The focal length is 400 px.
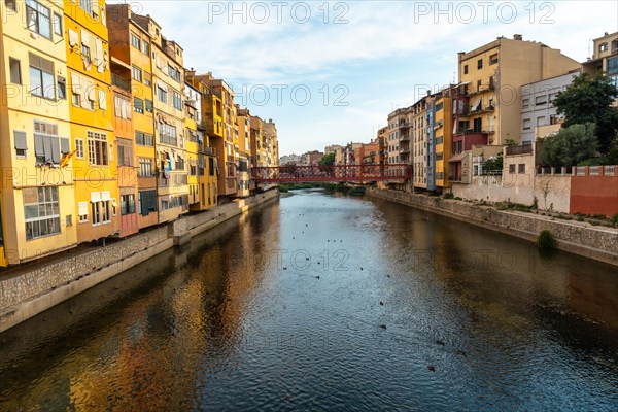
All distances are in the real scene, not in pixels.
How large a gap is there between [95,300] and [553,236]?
109ft

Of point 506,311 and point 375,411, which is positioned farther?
point 506,311

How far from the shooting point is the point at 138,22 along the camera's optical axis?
34.5 meters

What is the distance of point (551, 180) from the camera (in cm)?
3772

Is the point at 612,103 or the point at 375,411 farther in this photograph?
the point at 612,103

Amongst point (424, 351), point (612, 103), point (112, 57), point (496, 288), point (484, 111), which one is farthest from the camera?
point (484, 111)

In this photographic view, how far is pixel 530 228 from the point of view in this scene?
36.0 m

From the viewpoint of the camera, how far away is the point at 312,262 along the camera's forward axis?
32.2 metres

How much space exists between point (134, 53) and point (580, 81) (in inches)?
1687

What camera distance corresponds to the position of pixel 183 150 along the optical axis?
41.5m

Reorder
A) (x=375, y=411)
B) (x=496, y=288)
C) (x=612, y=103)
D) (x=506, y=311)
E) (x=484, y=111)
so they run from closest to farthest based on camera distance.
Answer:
(x=375, y=411) → (x=506, y=311) → (x=496, y=288) → (x=612, y=103) → (x=484, y=111)

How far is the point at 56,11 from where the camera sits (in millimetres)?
21266

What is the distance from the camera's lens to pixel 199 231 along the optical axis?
44312 millimetres

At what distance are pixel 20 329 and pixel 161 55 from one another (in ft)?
85.8

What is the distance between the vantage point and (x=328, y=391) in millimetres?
13328

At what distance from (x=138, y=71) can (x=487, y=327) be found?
98.2 ft

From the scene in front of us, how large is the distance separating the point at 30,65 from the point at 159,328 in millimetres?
13992

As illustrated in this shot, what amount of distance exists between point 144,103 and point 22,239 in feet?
55.8

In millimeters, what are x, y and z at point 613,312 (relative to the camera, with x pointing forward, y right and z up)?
(19406, 14738, -5162)

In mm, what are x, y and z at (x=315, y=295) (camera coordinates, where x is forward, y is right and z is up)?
(23328, 390, -5186)

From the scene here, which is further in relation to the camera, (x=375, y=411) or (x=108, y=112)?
(x=108, y=112)

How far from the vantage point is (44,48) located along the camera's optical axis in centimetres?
2025

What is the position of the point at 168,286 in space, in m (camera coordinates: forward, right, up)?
(25.20, -8.84, -5.08)
